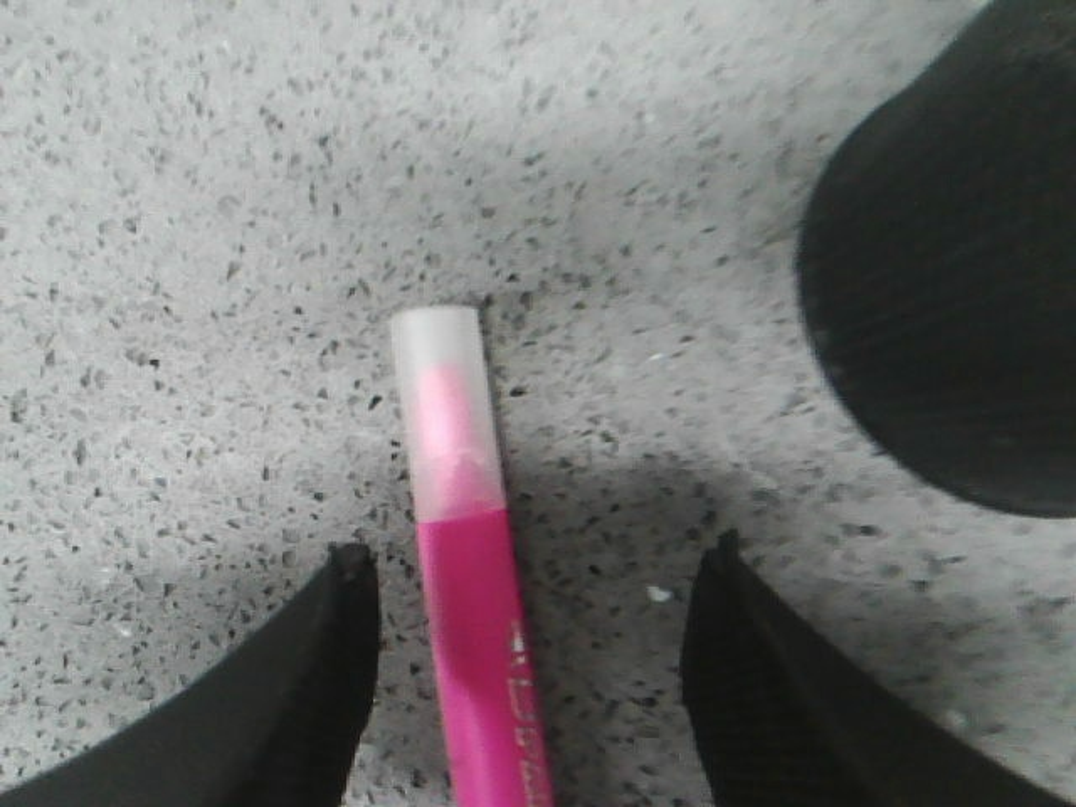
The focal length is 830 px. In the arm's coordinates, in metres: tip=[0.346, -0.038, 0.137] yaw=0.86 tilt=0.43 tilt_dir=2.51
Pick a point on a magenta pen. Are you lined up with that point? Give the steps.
Magenta pen: at (474, 607)
Going straight down, the gripper lands at: (537, 572)
Offset right in the image ≈ -0.010 m
Offset up in the image ≈ -0.003 m
Image right, in the arm's axes = (cos(yaw), sin(yaw)) = (cos(0.86), sin(0.86)) = (0.652, 0.758)
Image up, in the arm's axes = (-sin(yaw), cos(yaw)) = (-0.758, 0.652)
Move = offset right × image right + offset up × image up = -0.010 × (0.652, 0.758) + (-0.003) × (-0.758, 0.652) = (-0.004, -0.010) m
Target = tip + move = (0.346, -0.038) + (-0.004, -0.010) = (0.342, -0.048) m
Length of the move = √((-0.004)² + (-0.010)²) = 0.011 m
Lined up (within 0.02 m)? 0.011 < 0.02, so yes
